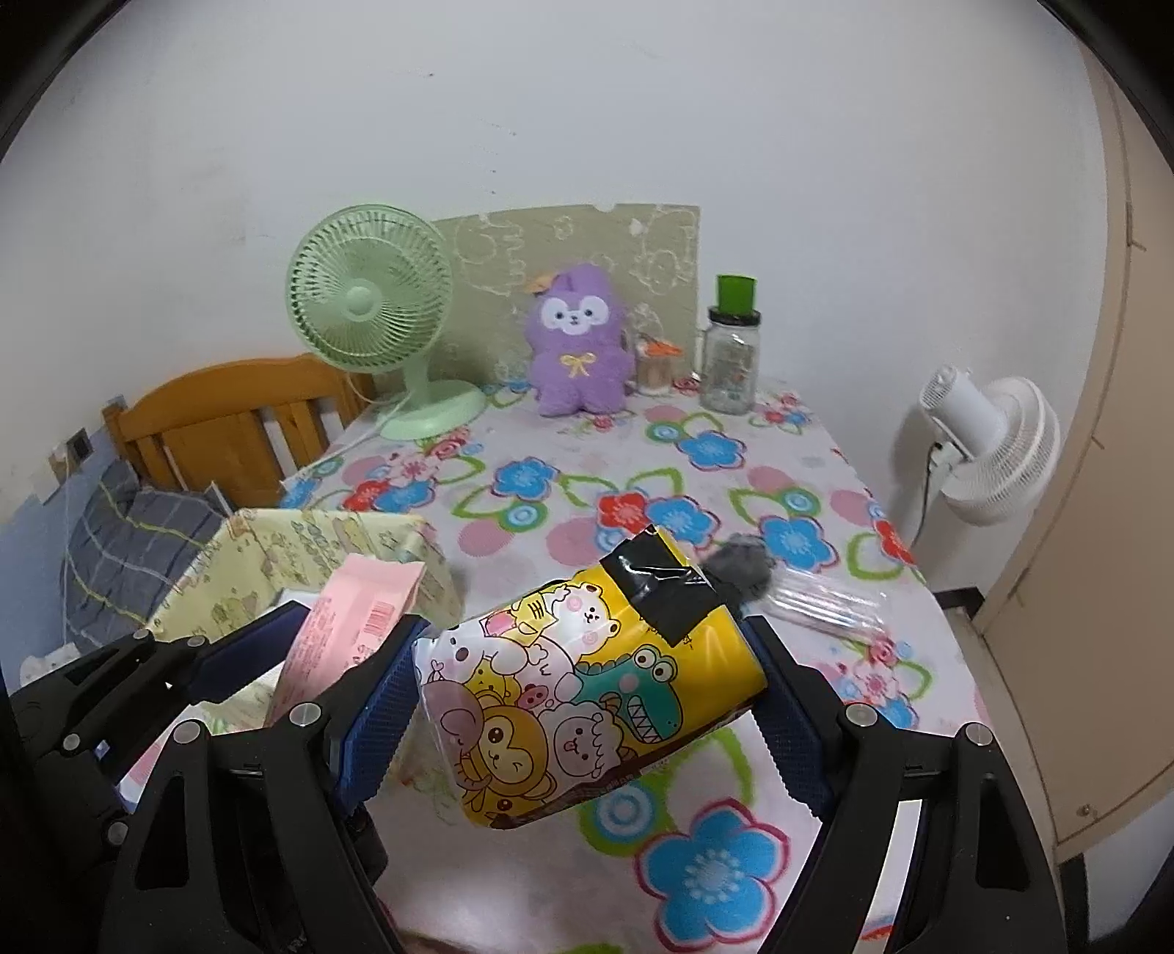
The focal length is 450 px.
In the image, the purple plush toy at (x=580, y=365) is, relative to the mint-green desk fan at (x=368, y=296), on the right.
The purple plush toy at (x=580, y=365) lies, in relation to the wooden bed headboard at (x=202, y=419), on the right side of it in the image.
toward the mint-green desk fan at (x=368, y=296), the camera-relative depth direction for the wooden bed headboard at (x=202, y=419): closer
